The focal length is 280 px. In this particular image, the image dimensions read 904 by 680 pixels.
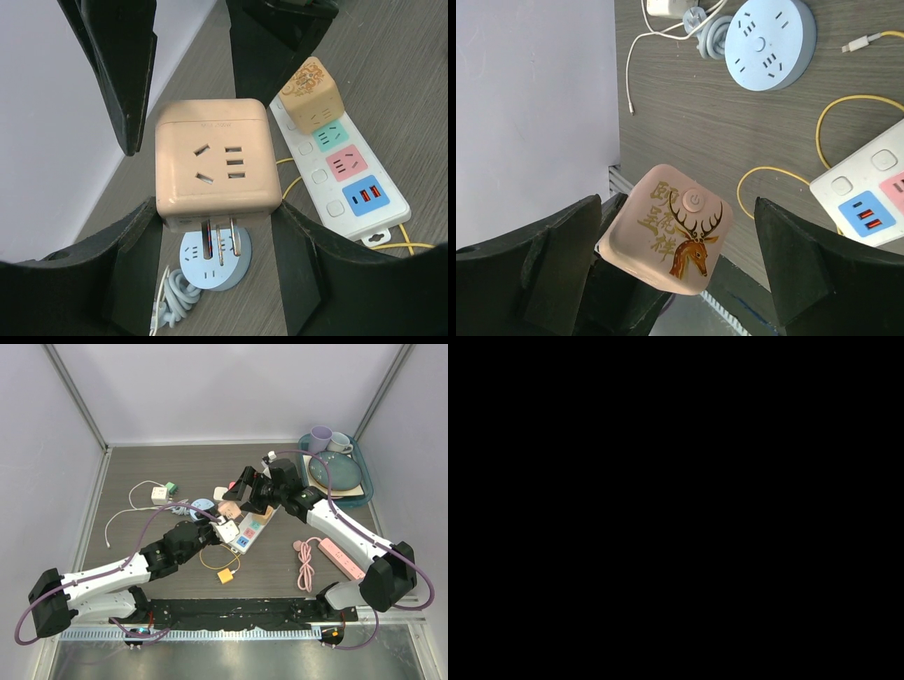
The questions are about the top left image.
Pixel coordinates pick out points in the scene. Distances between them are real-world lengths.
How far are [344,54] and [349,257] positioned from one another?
0.393 metres

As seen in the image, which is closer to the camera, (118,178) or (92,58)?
(92,58)

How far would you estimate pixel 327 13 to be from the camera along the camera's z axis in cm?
14.5

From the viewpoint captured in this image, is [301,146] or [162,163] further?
[301,146]

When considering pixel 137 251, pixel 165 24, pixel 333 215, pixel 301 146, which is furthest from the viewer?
pixel 165 24

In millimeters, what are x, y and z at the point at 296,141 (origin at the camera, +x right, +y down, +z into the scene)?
(89, -34, 341)

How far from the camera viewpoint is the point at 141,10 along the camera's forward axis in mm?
88

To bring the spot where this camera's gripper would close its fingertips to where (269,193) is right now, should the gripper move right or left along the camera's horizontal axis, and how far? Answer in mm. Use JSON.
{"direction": "right", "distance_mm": 23}

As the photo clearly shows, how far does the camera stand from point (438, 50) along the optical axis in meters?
0.315

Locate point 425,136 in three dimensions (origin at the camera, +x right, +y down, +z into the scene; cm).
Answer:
(21.4, -3.5, 29.0)

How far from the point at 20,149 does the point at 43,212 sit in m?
0.152

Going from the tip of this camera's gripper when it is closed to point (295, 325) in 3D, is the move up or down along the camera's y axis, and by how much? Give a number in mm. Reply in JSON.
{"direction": "down", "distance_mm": 36}

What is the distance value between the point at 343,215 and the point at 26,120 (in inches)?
22.74

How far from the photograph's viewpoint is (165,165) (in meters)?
0.120

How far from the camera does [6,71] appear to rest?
48.1 centimetres

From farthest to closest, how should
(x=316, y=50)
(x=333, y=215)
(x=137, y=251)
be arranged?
(x=316, y=50)
(x=333, y=215)
(x=137, y=251)

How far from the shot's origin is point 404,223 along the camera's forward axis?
0.274 meters

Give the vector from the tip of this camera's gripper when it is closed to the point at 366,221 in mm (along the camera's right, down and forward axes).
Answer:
(139, 31, 113)

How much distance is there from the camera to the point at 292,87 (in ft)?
0.981

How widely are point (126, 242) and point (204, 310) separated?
1.085 ft

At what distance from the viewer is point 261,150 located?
0.126 m

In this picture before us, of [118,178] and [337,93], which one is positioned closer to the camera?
[337,93]

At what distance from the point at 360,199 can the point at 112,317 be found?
26.0cm

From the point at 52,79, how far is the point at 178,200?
1.813 feet

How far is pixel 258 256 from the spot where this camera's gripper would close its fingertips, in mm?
229

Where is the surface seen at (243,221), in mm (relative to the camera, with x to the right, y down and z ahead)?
(9, 25, 136)

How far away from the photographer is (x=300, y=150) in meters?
0.333
